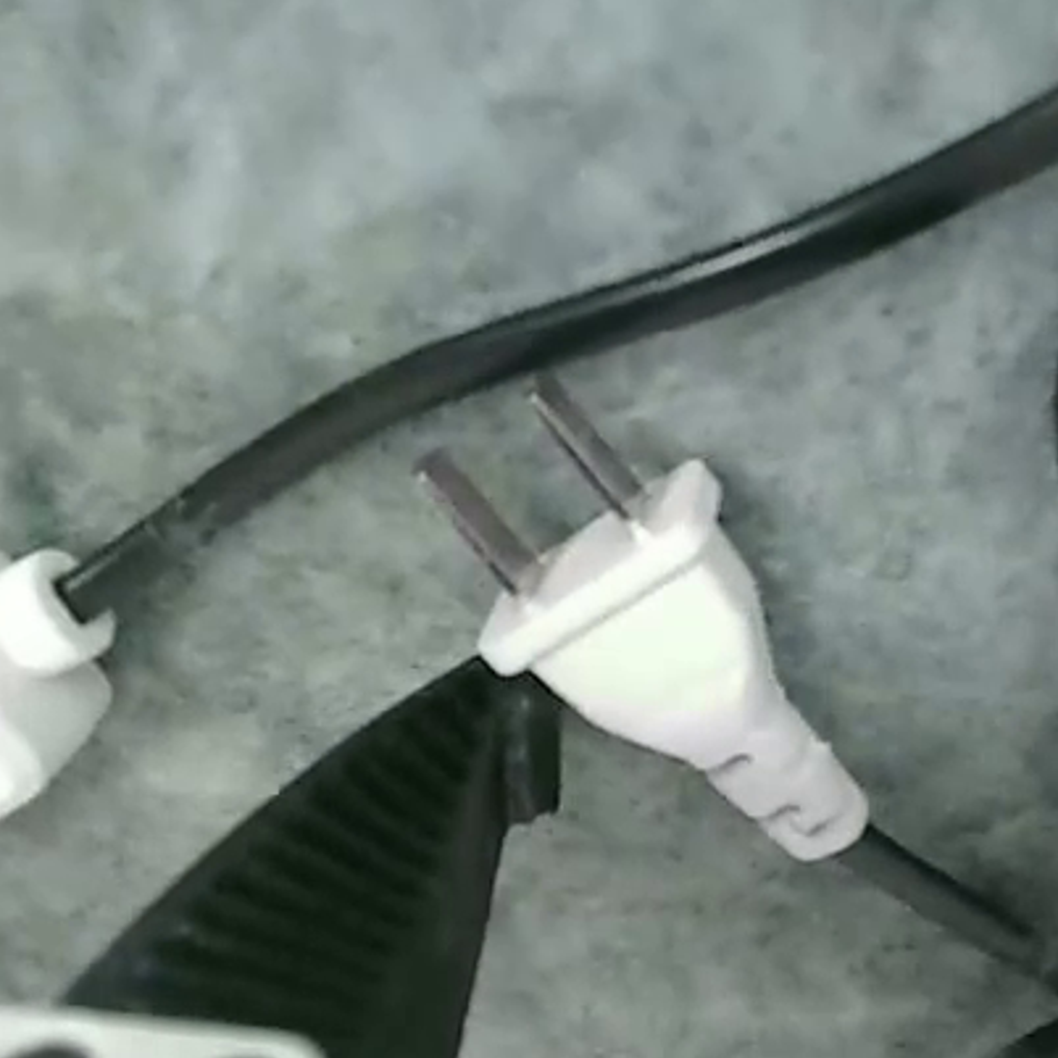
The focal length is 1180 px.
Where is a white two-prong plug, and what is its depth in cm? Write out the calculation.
Position in the image: (635, 617)
Edge pixels: (547, 683), (755, 587)
Size in pixels = sqrt((755 - 547)^2 + (683 - 587)^2) = 229 px
Real size: about 2.0 cm
Depth = focal length * real size / size in pixels = 1180 * 2.0 / 229 = 10.3 cm
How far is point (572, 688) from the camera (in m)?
0.10
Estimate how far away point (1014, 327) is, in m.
0.09
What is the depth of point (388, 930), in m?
0.09
